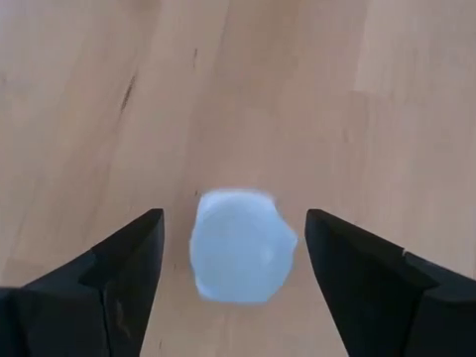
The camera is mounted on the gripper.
Prompt: How far vertically does the white bottle sit from the gripper's forward line, in the gripper's own frame?
Response: down: 8 mm

Prompt: What is the depth gap between the gripper fingertips and the white bottle, along the approach direction only?
Response: 7 mm

Prompt: What is the lateral distance, with direction, from the gripper tips to the white bottle?
Response: right: 5 mm

